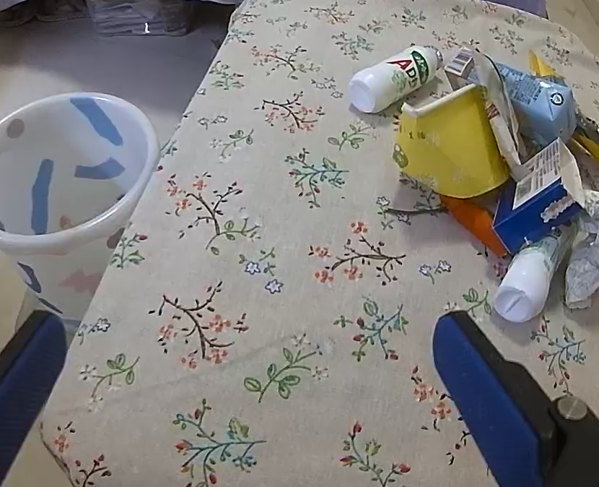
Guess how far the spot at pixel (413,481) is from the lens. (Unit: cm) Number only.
19.9
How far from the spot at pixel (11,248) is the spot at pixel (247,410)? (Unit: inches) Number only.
8.3
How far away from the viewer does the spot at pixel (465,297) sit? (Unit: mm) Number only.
269
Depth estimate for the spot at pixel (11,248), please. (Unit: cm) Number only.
28.0
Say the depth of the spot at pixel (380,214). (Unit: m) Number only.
0.302
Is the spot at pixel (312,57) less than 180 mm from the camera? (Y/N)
N
